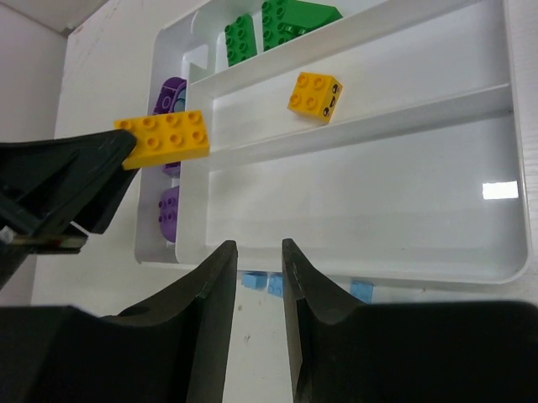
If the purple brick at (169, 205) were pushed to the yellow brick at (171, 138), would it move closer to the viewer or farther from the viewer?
closer

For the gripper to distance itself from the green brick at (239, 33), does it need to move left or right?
right

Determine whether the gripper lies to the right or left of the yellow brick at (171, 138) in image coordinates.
right

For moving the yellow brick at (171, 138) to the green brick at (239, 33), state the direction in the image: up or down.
up

